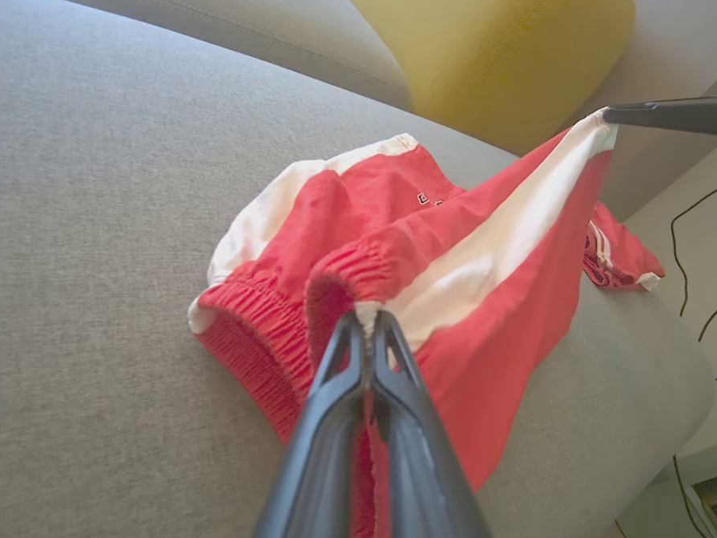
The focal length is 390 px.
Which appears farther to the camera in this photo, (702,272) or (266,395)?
(702,272)

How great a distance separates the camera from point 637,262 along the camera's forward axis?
486 mm

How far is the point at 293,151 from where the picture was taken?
0.296 meters

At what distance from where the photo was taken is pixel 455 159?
1.487 ft

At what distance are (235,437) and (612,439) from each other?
0.306m

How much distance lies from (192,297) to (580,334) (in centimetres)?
33.3

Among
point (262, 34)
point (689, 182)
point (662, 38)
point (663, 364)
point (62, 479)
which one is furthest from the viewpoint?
point (689, 182)

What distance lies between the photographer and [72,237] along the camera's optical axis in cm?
17.4

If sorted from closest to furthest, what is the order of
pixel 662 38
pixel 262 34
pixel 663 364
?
pixel 663 364 → pixel 262 34 → pixel 662 38

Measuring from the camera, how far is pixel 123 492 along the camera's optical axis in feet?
0.448

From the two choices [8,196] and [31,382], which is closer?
[31,382]

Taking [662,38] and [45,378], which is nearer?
[45,378]

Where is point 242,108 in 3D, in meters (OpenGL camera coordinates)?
(-0.090, 0.124, -0.300)

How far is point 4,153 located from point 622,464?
0.456 m

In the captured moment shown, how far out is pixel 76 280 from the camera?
6.46 inches

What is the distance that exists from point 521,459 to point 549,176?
179 mm

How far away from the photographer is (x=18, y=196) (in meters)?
0.173

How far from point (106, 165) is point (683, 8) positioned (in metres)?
0.962

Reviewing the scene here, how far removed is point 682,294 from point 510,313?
2.984 ft

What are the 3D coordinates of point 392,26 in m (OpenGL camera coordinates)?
(0.078, 0.551, -0.865)

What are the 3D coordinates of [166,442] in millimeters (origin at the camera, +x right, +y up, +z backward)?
(-73, -66, -151)

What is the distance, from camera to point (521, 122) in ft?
2.562

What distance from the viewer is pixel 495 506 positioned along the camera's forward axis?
0.729 feet
